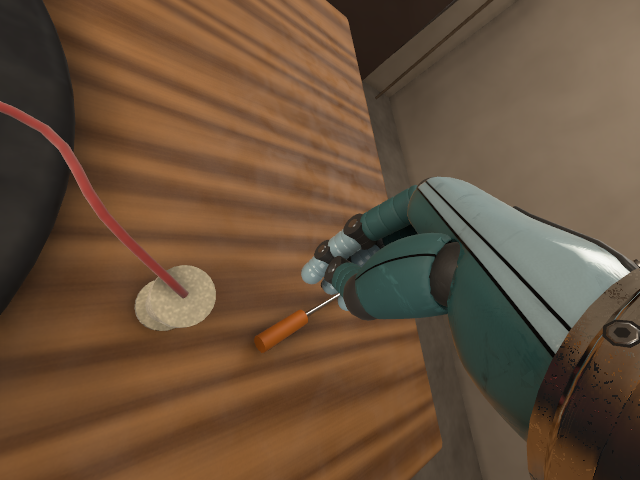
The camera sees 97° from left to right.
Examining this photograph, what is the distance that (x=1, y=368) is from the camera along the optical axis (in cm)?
17.5

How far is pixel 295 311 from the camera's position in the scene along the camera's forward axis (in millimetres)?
328

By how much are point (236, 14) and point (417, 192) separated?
443 millimetres

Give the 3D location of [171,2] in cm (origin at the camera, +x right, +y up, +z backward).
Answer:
(-17.4, 27.8, -33.2)

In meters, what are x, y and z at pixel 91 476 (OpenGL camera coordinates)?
(-0.151, -0.156, -0.187)

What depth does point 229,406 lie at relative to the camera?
0.834 ft

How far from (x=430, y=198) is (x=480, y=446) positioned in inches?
92.05

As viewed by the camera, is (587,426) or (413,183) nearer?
(587,426)

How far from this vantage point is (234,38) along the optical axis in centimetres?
38.4

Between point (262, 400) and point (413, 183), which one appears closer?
point (262, 400)

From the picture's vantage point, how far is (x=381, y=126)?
2.163 m

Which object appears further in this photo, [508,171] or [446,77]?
[446,77]

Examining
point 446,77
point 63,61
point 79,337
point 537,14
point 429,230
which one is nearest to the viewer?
point 429,230

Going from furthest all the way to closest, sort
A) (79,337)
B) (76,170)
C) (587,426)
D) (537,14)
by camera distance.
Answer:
(537,14), (79,337), (76,170), (587,426)

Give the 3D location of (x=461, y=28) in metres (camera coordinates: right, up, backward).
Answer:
(0.924, 1.380, -1.854)

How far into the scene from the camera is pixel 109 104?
257 mm

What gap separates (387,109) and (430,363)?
6.269 ft

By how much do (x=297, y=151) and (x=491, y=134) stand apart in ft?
6.138

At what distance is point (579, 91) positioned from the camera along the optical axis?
1497 millimetres

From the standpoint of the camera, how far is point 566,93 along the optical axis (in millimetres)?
1536

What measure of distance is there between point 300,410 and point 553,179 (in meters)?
1.888

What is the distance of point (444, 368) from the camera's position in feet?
5.973

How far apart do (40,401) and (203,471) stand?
128 mm
